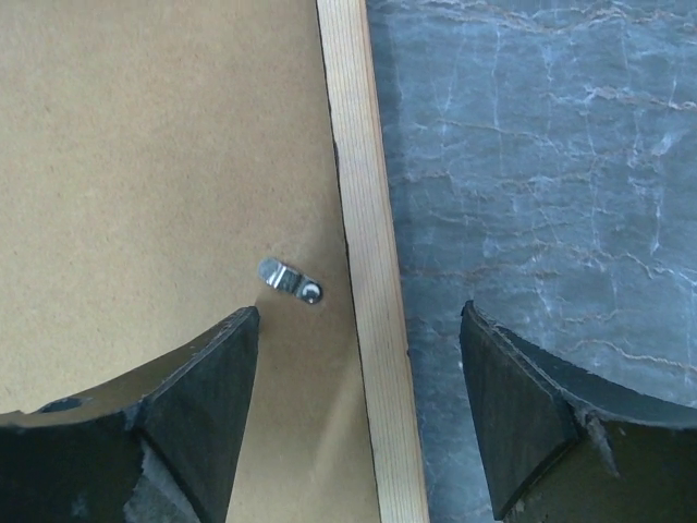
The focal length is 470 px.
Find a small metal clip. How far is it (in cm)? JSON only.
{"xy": [283, 278], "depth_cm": 15.9}
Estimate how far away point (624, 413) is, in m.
0.07
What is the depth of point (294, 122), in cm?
16.4
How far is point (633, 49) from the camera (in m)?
0.17
